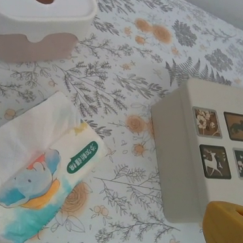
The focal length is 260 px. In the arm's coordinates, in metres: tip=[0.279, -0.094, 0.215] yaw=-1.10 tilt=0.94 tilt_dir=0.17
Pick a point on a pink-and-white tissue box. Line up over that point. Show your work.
Pink-and-white tissue box: at (36, 9)
Spot straight below the gripper: (22, 230)
Offset right in the image ≈ -0.014 m, after correcting for the viewing angle (in raw pixels, the point is right of the landing spot)
Offset up in the image ≈ 0.220 m
Image right, in the arm's axes = (cos(yaw), sin(yaw)) = (cos(-1.10), sin(-1.10)) = (0.454, -0.891)
Image up, in the arm's axes = (-sin(yaw), cos(yaw)) = (0.891, 0.454)
Move = offset right × image right + offset up × image up = -0.014 × (0.454, -0.891) + 0.220 × (0.891, 0.454) = (0.190, 0.112) m
New position = tip + move = (0.279, -0.094) + (0.190, 0.112) = (0.469, 0.018) m
Length of the move = √(0.190² + 0.112²) = 0.221 m
Lined up already (within 0.02 m)? 0.221 ≥ 0.02, so no
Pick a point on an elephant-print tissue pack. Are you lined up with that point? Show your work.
Elephant-print tissue pack: at (25, 176)
Spot straight below the gripper: (22, 230)
Offset right in the image ≈ -0.005 m
Offset up in the image ≈ 0.046 m
Image right, in the arm's axes = (cos(yaw), sin(yaw)) = (cos(-1.10), sin(-1.10)) = (0.454, -0.891)
Image up, in the arm's axes = (-sin(yaw), cos(yaw)) = (0.891, 0.454)
Move = offset right × image right + offset up × image up = -0.005 × (0.454, -0.891) + 0.046 × (0.891, 0.454) = (0.039, 0.025) m
New position = tip + move = (0.279, -0.094) + (0.039, 0.025) = (0.318, -0.069) m
Length of the move = √(0.039² + 0.025²) = 0.046 m
Lined up (within 0.02 m)? 0.046 ≥ 0.02, so no
